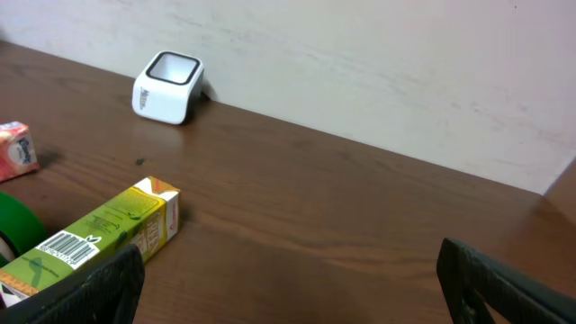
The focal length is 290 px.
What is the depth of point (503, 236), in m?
0.457
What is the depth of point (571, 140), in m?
0.584
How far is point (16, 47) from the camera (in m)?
0.593
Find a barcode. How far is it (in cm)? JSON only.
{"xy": [67, 247], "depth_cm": 19.6}
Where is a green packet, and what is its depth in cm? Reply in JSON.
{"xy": [135, 220], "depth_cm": 23.1}
